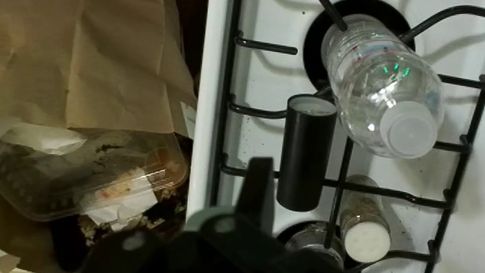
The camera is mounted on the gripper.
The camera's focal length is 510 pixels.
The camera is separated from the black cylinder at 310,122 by 15.5 in.
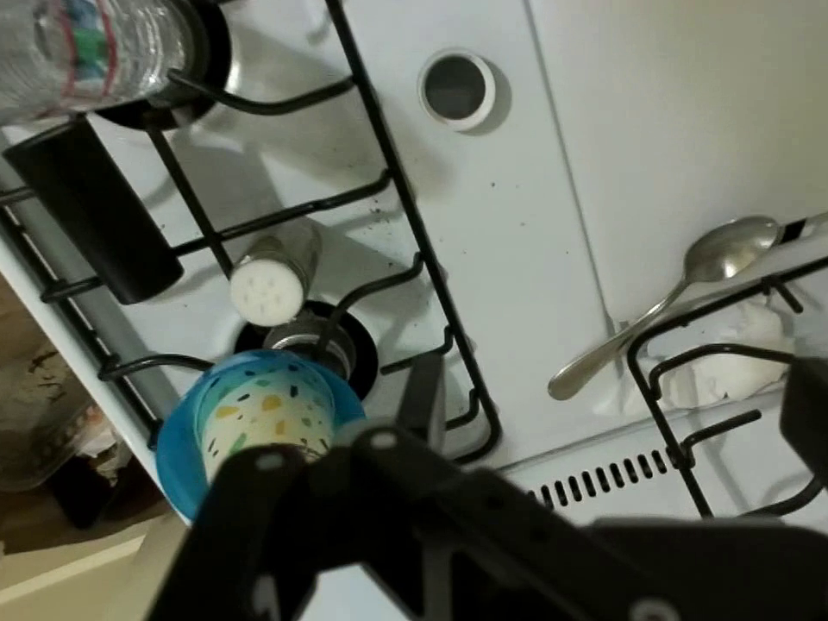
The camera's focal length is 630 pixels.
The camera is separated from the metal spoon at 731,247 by 15.9 in.
